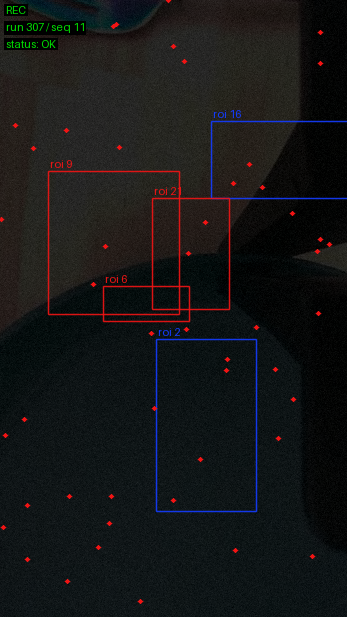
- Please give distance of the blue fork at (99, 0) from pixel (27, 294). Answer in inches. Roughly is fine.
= 4
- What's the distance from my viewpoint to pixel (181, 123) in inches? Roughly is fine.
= 4
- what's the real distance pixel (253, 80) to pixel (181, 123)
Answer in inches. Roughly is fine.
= 1
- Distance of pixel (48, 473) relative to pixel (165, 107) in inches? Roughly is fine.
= 5
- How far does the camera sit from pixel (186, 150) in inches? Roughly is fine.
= 4
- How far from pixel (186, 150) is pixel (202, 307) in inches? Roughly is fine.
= 2
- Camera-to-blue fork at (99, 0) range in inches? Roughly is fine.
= 4
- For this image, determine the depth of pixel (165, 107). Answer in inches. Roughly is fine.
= 4
